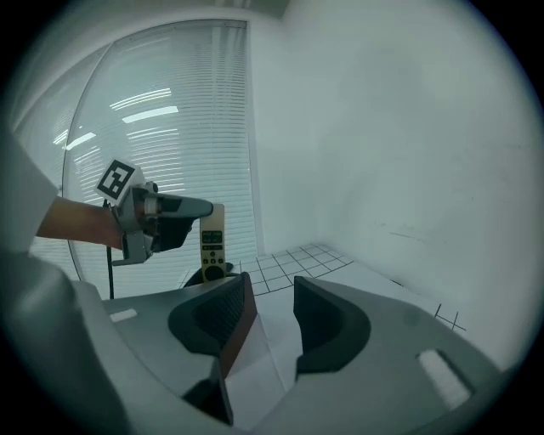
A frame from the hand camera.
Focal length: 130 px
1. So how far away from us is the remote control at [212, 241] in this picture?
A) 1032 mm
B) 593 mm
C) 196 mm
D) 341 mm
C
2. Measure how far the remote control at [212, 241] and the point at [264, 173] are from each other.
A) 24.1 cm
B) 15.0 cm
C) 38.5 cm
C
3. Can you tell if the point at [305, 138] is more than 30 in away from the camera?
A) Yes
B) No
B
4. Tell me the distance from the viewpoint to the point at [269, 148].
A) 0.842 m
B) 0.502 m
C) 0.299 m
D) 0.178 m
B
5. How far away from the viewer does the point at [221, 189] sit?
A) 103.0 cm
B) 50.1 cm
B
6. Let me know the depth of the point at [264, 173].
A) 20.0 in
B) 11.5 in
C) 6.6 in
A
